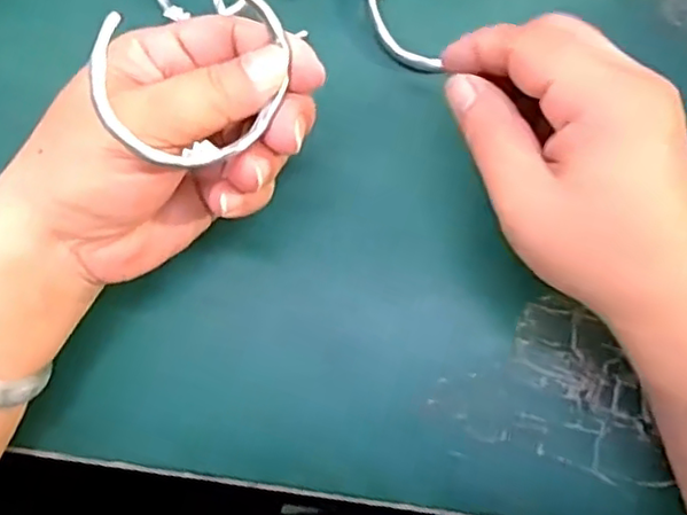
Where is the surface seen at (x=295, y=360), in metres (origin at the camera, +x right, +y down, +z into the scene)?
(-0.020, 0.039, 0.285)

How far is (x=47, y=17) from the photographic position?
31.9cm

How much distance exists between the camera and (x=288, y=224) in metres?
0.292

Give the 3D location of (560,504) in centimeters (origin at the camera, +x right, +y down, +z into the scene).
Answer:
(8.0, 9.0, 28.2)

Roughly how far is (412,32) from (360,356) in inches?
5.74

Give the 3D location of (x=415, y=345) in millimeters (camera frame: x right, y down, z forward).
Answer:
(28, 33, 289)

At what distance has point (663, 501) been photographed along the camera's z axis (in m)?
0.278

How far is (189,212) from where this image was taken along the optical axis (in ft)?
0.842

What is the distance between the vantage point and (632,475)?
0.281 m

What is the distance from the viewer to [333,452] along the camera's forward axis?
0.280 meters

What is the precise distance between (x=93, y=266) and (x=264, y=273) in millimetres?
71

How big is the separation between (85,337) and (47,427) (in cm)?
3.7

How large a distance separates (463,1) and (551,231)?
140 millimetres

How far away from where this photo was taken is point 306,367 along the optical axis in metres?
0.285

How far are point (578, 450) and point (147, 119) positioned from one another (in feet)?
0.663

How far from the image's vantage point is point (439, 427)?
11.16 inches

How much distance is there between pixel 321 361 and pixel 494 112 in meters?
0.117

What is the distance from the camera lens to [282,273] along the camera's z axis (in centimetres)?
28.8
